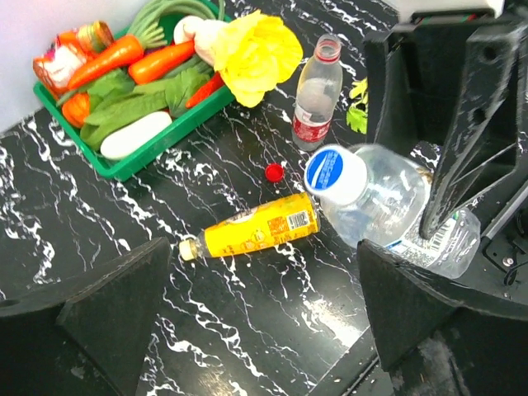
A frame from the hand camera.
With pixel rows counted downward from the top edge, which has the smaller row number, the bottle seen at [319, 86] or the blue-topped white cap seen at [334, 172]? the bottle
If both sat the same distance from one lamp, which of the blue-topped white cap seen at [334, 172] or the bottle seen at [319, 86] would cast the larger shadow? the bottle
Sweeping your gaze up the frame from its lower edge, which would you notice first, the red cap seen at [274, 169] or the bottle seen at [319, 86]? the red cap
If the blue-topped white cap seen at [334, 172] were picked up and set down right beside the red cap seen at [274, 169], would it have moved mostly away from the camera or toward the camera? away from the camera
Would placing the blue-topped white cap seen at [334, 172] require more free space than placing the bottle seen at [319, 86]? no
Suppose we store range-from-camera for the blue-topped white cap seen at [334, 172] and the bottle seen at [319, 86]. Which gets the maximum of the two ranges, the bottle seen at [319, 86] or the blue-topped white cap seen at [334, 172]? the bottle
